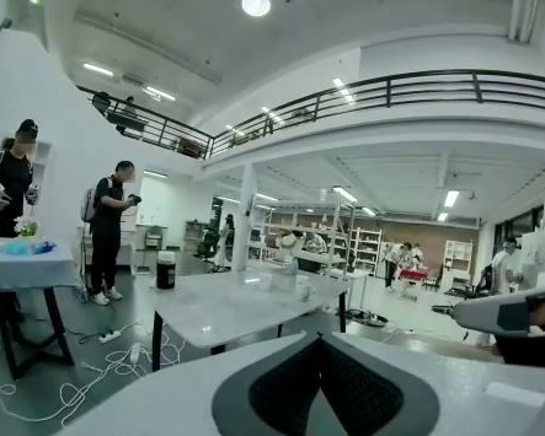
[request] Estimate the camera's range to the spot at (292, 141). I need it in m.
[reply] 3.206
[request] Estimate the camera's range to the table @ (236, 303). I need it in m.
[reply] 0.715
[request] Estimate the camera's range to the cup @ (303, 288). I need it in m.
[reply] 0.786
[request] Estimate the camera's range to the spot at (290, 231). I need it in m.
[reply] 3.223
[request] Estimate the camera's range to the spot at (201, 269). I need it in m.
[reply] 4.023
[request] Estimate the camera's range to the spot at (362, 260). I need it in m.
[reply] 5.388
